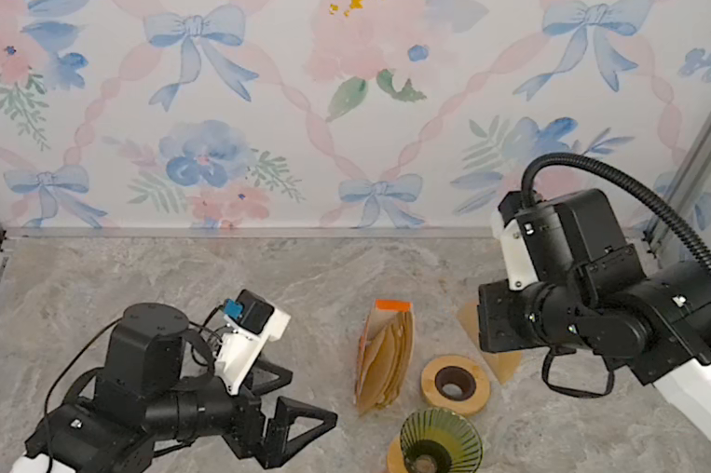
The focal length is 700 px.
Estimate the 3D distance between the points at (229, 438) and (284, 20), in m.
0.63
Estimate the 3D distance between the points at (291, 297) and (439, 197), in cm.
33.3
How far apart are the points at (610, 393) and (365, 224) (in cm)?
75.7
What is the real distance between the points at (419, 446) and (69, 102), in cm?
74.0
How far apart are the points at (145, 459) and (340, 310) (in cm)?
60.6
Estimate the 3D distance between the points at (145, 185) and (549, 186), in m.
0.70
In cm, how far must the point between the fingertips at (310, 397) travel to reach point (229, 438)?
10.4
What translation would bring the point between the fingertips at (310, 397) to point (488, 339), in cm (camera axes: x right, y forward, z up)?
16.2, -7.9, 6.4
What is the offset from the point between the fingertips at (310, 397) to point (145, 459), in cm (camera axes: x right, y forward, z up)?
-14.4, -14.1, -3.4
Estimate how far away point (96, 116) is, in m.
1.11
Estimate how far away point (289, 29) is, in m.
1.00
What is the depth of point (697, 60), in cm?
103.4
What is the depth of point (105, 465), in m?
0.54
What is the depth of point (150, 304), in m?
0.62
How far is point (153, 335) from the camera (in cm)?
57.1
